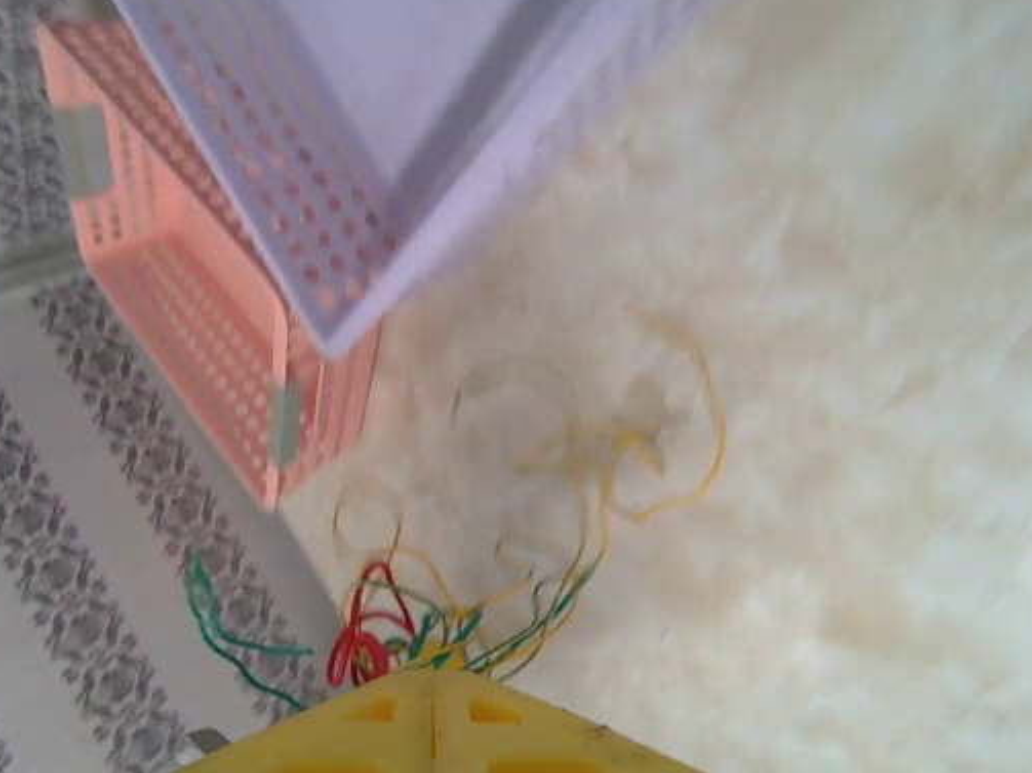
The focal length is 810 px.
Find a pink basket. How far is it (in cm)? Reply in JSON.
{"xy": [169, 253], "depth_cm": 67.2}
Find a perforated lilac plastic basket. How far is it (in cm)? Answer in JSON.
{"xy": [378, 70], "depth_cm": 39.1}
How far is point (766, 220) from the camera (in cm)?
26.8
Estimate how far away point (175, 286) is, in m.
0.66
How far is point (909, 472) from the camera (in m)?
0.27
